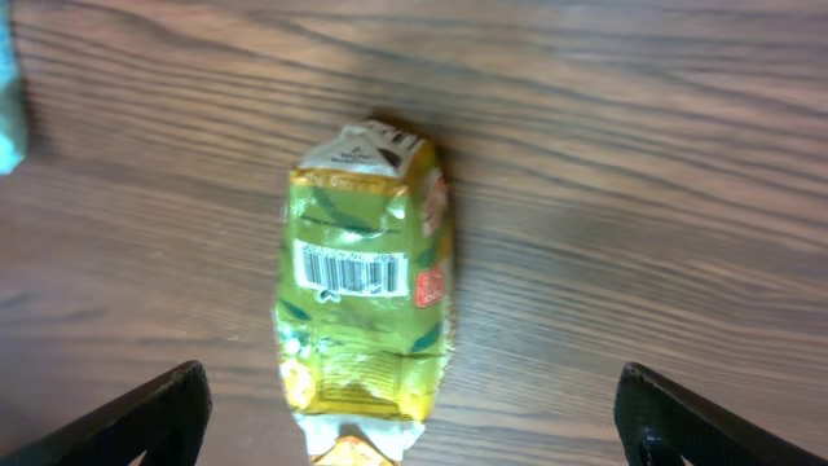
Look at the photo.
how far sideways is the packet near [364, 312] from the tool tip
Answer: 1.6 cm left
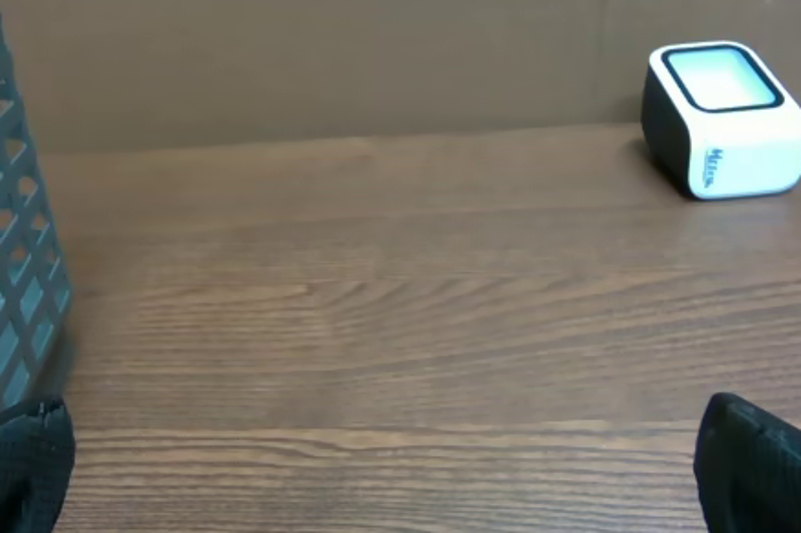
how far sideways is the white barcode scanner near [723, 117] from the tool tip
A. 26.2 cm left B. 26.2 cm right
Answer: B. 26.2 cm right
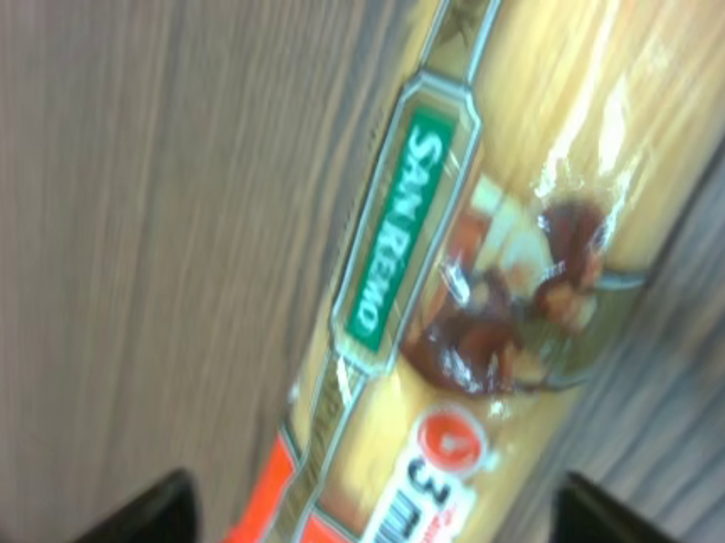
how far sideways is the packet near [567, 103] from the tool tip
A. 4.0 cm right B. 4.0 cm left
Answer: A. 4.0 cm right
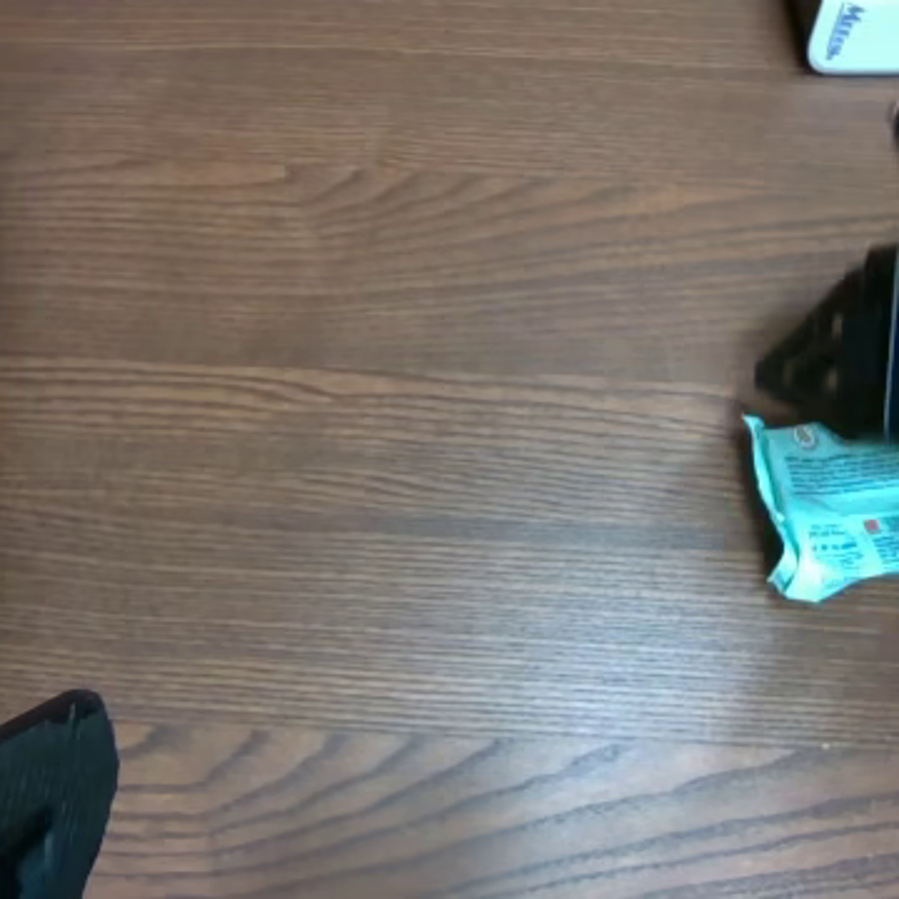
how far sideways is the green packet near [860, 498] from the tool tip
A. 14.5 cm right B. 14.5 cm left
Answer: A. 14.5 cm right
